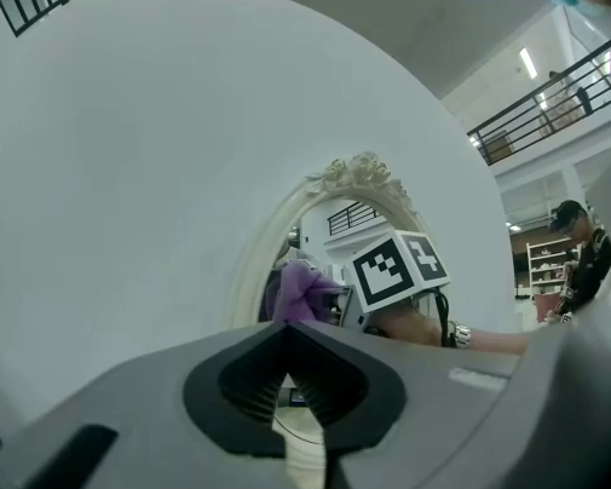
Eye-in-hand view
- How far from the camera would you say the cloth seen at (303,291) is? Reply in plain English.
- Roughly 28.7 centimetres.
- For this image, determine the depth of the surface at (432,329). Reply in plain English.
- 18.0 centimetres, roughly.
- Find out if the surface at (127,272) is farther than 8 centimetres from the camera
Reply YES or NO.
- YES
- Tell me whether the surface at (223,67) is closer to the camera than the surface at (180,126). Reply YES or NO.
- NO
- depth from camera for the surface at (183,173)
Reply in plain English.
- Approximately 23.8 centimetres.
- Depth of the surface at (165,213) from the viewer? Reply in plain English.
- 22.2 centimetres from the camera.
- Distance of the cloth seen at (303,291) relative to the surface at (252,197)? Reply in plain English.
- 17.1 centimetres or so.
